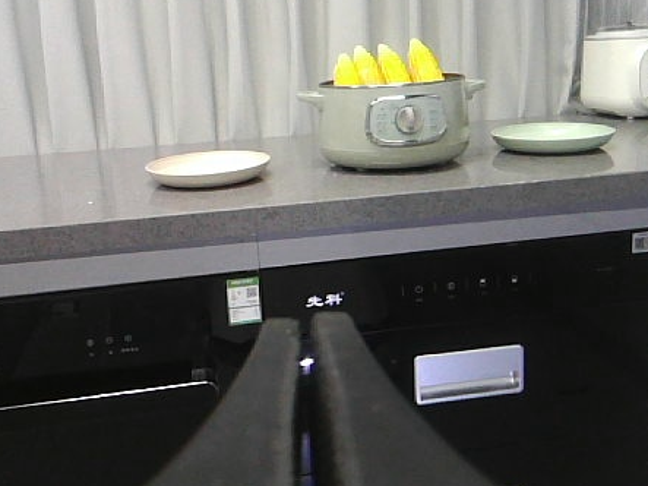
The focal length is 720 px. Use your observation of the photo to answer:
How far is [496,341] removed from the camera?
1055 mm

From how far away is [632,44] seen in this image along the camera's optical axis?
4.653 ft

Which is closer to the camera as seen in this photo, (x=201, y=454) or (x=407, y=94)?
(x=201, y=454)

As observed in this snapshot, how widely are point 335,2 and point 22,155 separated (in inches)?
28.40

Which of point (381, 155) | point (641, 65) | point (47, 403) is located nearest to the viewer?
point (47, 403)

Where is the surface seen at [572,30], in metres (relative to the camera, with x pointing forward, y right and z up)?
(1.637, 0.561, 0.482)

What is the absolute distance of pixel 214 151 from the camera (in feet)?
4.539

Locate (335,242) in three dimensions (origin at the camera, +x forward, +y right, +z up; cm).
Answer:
(98.6, 1.6, 0.1)

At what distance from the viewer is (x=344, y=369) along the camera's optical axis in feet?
0.287

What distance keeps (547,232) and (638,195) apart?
0.442 ft

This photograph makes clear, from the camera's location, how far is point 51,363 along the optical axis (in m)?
0.963

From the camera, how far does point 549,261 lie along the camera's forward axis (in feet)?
3.418

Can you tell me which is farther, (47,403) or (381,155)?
(381,155)

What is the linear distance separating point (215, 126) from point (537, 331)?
2.743 feet

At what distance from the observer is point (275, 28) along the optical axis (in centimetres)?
154.4

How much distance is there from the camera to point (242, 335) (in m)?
1.014

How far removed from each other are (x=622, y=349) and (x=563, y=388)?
0.339ft

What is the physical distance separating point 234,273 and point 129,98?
28.65 inches

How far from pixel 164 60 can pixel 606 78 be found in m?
0.917

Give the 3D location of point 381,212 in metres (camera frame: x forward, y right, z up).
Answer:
(0.977, 0.076, 0.040)

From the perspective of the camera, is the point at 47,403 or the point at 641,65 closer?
the point at 47,403

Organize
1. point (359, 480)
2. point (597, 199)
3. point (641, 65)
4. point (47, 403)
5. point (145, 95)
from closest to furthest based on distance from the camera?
point (359, 480)
point (47, 403)
point (597, 199)
point (641, 65)
point (145, 95)

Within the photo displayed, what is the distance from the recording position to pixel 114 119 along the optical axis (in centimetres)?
154.7
